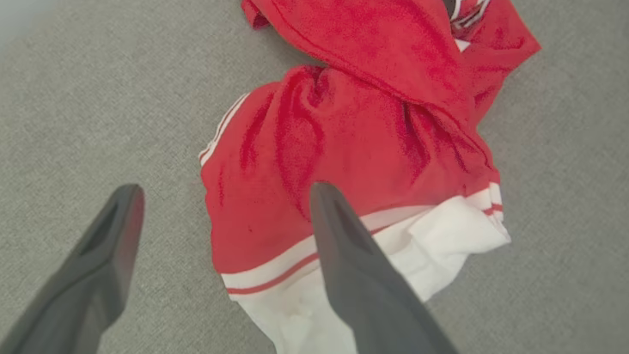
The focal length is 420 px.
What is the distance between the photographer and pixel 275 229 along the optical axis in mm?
230

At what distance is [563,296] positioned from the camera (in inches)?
10.44

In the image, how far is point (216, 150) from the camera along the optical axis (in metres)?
0.253

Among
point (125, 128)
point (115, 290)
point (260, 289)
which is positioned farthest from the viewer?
point (125, 128)

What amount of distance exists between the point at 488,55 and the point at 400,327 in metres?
0.238

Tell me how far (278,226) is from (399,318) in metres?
0.162

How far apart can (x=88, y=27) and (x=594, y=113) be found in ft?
1.241

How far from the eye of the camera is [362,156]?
0.776 ft

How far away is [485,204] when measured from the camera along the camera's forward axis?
0.246 m

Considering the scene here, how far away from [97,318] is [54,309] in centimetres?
1.1

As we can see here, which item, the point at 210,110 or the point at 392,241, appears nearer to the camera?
the point at 392,241

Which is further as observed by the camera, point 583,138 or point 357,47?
point 583,138

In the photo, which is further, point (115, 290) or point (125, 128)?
point (125, 128)

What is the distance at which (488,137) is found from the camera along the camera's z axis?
287mm

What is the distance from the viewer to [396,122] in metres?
0.238

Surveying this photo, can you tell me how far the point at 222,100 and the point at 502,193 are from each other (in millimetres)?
188

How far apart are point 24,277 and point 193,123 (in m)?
0.151

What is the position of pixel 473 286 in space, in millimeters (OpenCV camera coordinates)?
(90, 63, 260)

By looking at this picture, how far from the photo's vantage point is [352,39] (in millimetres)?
241

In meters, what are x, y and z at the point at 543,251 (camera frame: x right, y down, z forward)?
(0.133, 0.044, 0.270)

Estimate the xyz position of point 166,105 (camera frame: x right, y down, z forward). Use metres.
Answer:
(-0.106, -0.052, 0.289)

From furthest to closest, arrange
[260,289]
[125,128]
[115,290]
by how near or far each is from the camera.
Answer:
[125,128], [260,289], [115,290]

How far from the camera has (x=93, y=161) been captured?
274 mm
